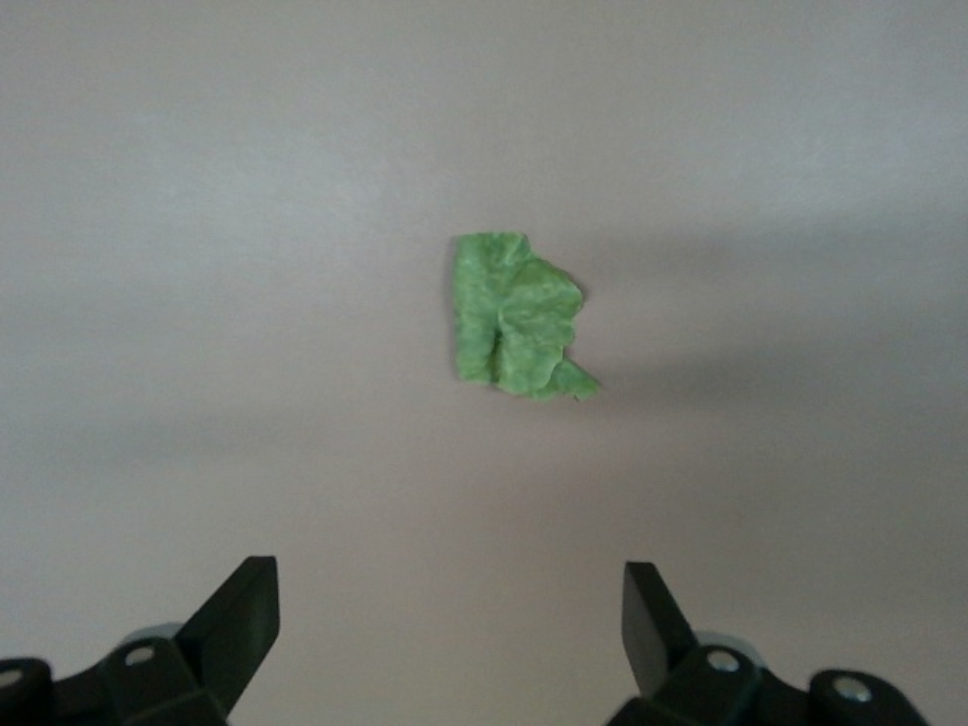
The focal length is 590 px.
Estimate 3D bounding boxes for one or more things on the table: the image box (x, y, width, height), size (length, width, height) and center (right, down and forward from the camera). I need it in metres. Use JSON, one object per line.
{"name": "green lettuce leaf", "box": [454, 233, 145, 166], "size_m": [0.112, 0.093, 0.019], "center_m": [0.028, -0.030, 0.401]}

